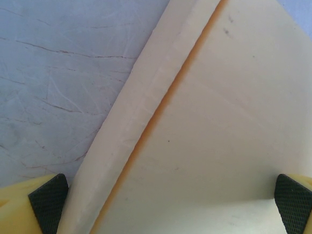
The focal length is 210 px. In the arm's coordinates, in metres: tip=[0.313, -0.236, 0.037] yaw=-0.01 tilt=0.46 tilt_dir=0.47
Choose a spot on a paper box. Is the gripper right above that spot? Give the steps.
Paper box: at (231, 121)
Spot straight below the gripper: (170, 185)
Gap right in the image ≈ 0.023 m
Gap up in the image ≈ 0.029 m
Image right, in the arm's axes = (cos(yaw), sin(yaw)) = (cos(-0.01), sin(-0.01)) = (1.000, -0.010)
Image up, in the arm's axes = (-sin(yaw), cos(yaw)) = (0.010, 1.000)
Move = gap right · image right + gap up · image up = 0.023 · (1.000, -0.010) + 0.029 · (0.010, 1.000) = (0.023, 0.029) m
Goal = tip + move = (0.313, -0.236) + (0.023, 0.029) = (0.336, -0.207) m
Distance to move = √(0.023² + 0.029²) = 0.037 m
Lined up (within 0.02 m)? 0.037 ≥ 0.02, so no
